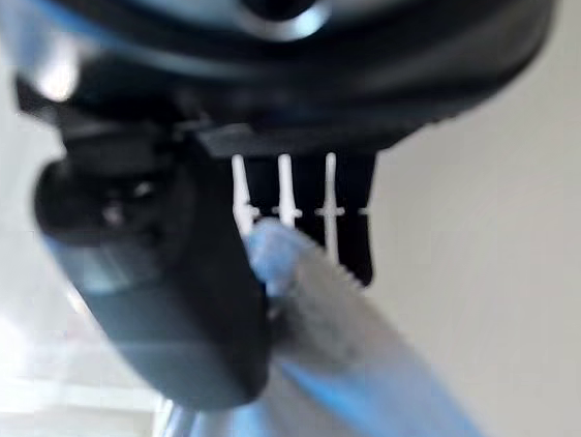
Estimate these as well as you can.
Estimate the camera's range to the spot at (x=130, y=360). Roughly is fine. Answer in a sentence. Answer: The range from the camera to the spot at (x=130, y=360) is 3 inches.
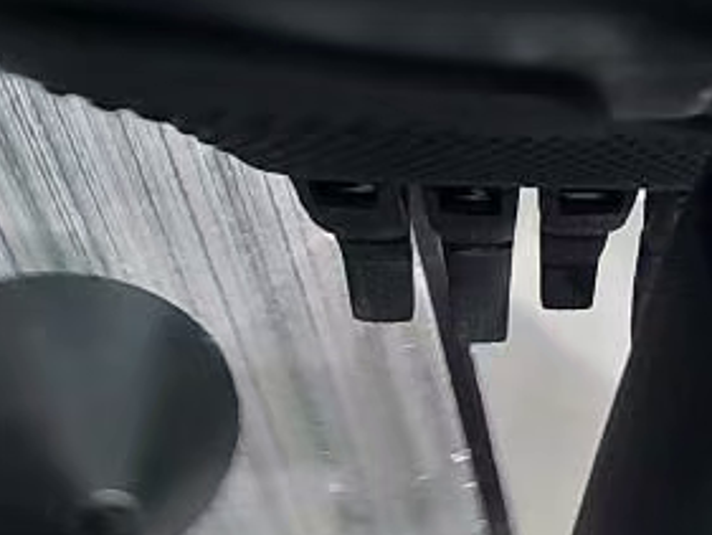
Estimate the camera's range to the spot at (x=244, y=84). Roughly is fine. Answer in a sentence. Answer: The range from the camera to the spot at (x=244, y=84) is 3 inches.
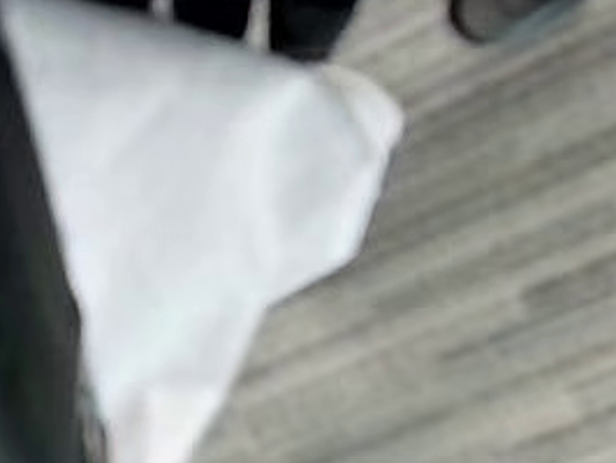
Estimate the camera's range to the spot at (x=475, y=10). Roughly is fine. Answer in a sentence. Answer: The range from the camera to the spot at (x=475, y=10) is 23 inches.
